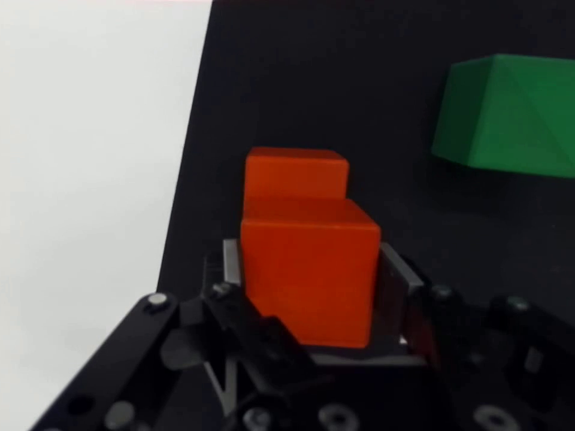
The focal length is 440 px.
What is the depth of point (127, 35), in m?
0.26
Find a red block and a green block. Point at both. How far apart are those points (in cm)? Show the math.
Red block: at (308, 288), depth ≈ 16.8 cm
Green block: at (536, 114), depth ≈ 19.2 cm
Gap in the image plane ≈ 12.7 cm
Depth gap = 19.2 - 16.8 = 2.4 cm
Straight-line distance = √(gap in the image plane² + depth gap²) = √(12.7² + 2.4²) = 12.9 cm
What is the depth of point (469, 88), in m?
0.21
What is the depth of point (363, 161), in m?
0.26
